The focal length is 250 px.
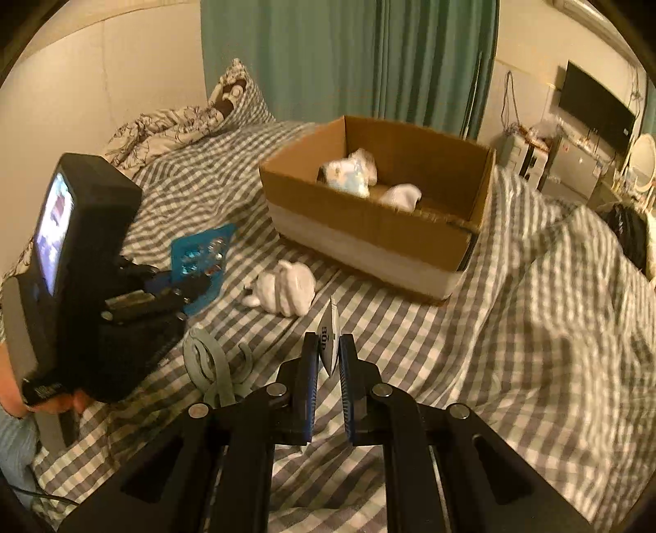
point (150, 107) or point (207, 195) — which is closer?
point (207, 195)

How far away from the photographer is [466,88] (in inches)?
53.99

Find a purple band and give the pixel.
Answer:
(329, 334)

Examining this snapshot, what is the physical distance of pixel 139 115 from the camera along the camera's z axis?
1.346 feet

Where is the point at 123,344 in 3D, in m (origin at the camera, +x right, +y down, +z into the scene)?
(-0.106, 0.036, 0.095)

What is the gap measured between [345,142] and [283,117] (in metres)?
0.949

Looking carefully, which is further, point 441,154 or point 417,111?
point 417,111

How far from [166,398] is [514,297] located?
14.47 inches

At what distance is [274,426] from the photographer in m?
0.063

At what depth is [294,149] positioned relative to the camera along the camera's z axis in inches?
10.77

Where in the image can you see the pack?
[201, 256]

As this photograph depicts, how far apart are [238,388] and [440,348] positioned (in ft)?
0.611

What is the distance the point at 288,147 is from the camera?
266mm

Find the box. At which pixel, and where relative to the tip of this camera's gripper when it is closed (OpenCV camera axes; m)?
(369, 221), offset (0.033, -0.081, 0.077)

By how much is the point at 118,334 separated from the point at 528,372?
0.289m

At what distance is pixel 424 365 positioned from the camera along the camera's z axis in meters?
0.199

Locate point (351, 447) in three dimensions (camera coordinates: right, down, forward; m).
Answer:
(0.017, 0.124, 0.151)

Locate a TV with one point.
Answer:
(594,109)

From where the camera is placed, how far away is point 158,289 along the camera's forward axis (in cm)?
16.5

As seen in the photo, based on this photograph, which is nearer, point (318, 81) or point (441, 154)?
point (441, 154)

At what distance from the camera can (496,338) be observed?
0.200 metres
